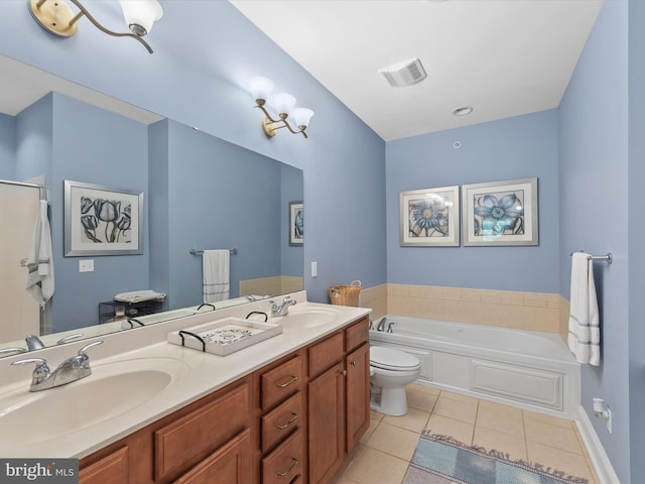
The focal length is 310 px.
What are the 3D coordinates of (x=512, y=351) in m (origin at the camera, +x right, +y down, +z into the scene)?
(1.58, 0.91, 2.55)

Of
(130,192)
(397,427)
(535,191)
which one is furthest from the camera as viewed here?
(535,191)

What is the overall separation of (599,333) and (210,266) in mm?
2178

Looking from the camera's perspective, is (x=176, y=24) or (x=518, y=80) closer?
(x=176, y=24)

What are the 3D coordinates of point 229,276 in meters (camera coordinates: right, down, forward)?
(-0.53, 0.20, 1.75)

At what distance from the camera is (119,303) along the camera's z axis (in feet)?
4.11

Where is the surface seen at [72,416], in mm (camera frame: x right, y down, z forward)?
(-736, 514, 905)

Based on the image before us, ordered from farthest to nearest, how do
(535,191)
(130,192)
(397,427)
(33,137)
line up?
1. (535,191)
2. (397,427)
3. (130,192)
4. (33,137)

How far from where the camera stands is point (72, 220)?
1.12 meters

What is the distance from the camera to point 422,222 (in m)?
3.55

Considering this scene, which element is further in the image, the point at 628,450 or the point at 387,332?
the point at 387,332

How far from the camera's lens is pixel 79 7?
3.39 ft

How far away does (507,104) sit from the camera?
2869 mm

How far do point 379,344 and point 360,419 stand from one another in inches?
45.9

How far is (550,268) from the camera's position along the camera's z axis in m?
2.98

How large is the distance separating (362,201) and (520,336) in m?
2.02

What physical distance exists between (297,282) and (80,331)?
1.32 m

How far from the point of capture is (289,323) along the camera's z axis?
6.25 feet

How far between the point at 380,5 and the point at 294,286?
1798mm

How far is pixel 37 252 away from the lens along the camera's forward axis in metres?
1.05

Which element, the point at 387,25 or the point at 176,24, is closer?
the point at 176,24

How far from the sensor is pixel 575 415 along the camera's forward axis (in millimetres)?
2273

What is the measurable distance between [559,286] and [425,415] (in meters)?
1.81
